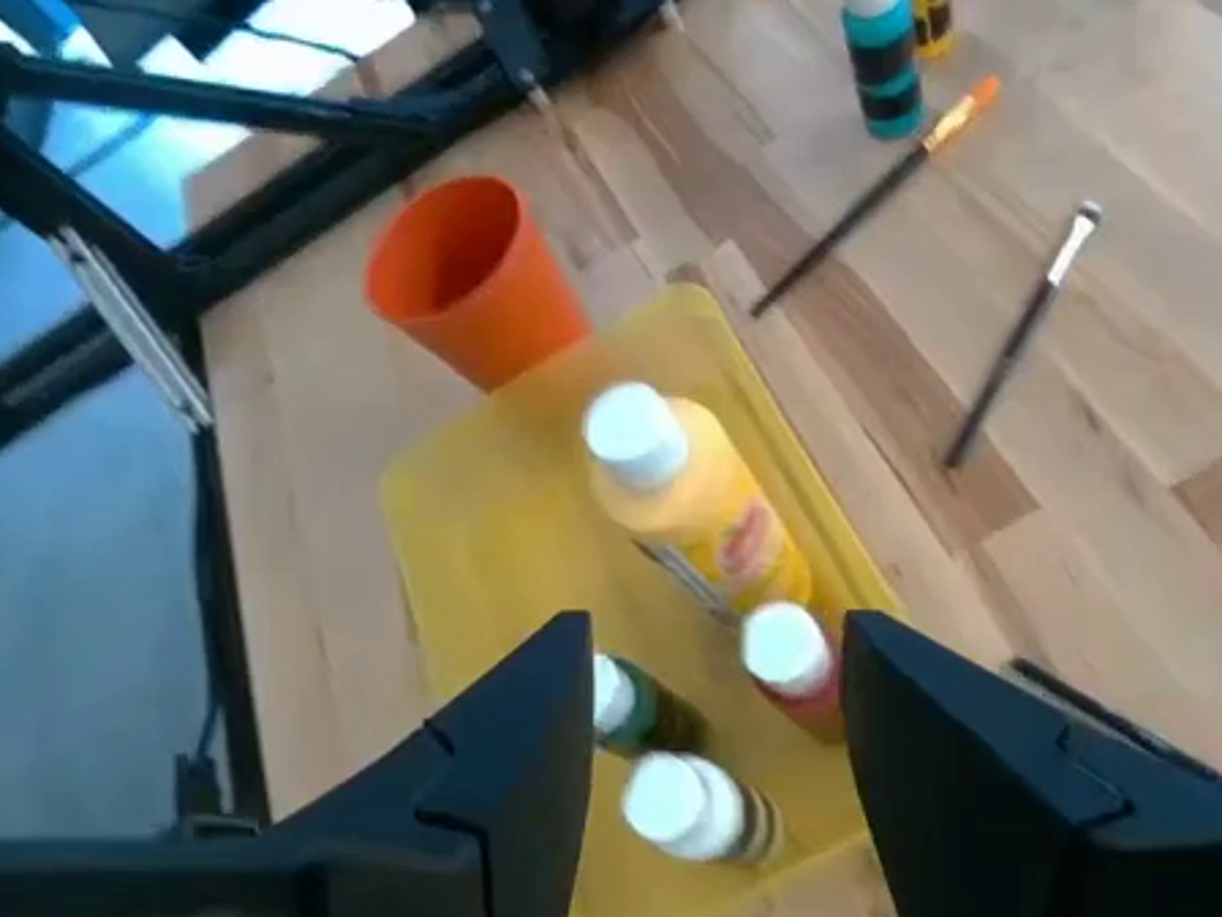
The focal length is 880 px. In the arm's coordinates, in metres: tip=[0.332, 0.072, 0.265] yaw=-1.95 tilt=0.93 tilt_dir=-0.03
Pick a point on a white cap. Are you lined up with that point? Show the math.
White cap: pixel (638, 439)
Spot straight below the gripper: (991, 858)
Error right in the picture ≈ -0.065 m
Error up in the picture ≈ 0.107 m
Picture right, in the arm's axes = (cos(yaw), sin(yaw)) = (cos(-1.95), sin(-1.95)) = (-0.370, -0.929)
Picture up, in the arm's axes = (-sin(yaw), cos(yaw)) = (0.929, -0.370)
Move = error right × picture right + error up × picture up = -0.065 × (-0.370, -0.929) + 0.107 × (0.929, -0.370) = (0.123, 0.021) m
Target = tip + move = (0.332, 0.072) + (0.123, 0.021) = (0.455, 0.093) m
Distance to move = √(0.123² + 0.021²) = 0.125 m
Lined up (within 0.02 m)? 0.125 ≥ 0.02, so no
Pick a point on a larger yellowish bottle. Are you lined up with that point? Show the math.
Larger yellowish bottle: pixel (673, 480)
Spot straight below the gripper: (991, 858)
Error right in the picture ≈ -0.064 m
Error up in the picture ≈ 0.103 m
Picture right, in the arm's axes = (cos(yaw), sin(yaw)) = (cos(-1.95), sin(-1.95)) = (-0.370, -0.929)
Picture up, in the arm's axes = (-sin(yaw), cos(yaw)) = (0.929, -0.370)
Move = error right × picture right + error up × picture up = -0.064 × (-0.370, -0.929) + 0.103 × (0.929, -0.370) = (0.119, 0.021) m
Target = tip + move = (0.332, 0.072) + (0.119, 0.021) = (0.451, 0.093) m
Distance to move = √(0.119² + 0.021²) = 0.121 m
Lined up (within 0.02 m)? 0.121 ≥ 0.02, so no
